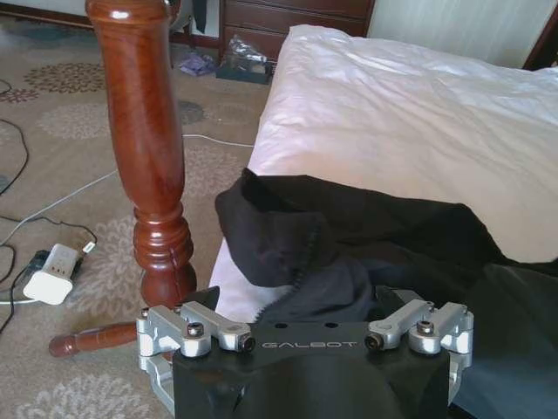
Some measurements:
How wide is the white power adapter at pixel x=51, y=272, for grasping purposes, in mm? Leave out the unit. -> 99
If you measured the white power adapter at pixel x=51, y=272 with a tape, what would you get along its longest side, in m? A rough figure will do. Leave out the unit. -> 0.18
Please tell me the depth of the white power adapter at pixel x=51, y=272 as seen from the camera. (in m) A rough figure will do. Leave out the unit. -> 0.96
